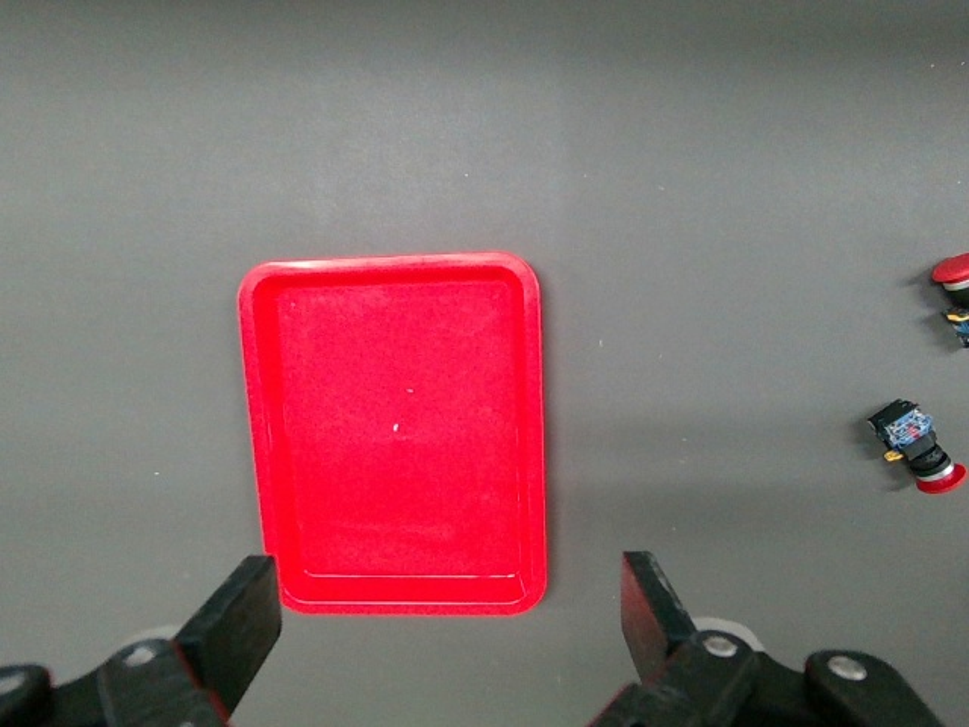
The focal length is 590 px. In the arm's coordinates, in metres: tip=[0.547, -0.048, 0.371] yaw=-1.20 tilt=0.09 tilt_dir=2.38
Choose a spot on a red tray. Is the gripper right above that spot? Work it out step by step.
Red tray: pixel (395, 367)
Going straight down, the gripper lands at: (511, 386)
Offset right in the picture ~ -0.105 m
Offset up in the picture ~ 0.018 m
Picture right, in the arm's axes = (cos(yaw), sin(yaw)) = (cos(-1.20), sin(-1.20)) = (0.362, -0.932)
Picture up, in the arm's axes = (-sin(yaw), cos(yaw)) = (0.932, 0.362)
Move = offset right * picture right + offset up * picture up = -0.105 * (0.362, -0.932) + 0.018 * (0.932, 0.362) = (-0.021, 0.104) m
New position = tip + move = (0.547, -0.048) + (-0.021, 0.104) = (0.526, 0.056) m
Distance to move = sqrt((-0.021)**2 + 0.104**2) = 0.106 m
Lined up (within 0.02 m)? 0.106 >= 0.02, so no
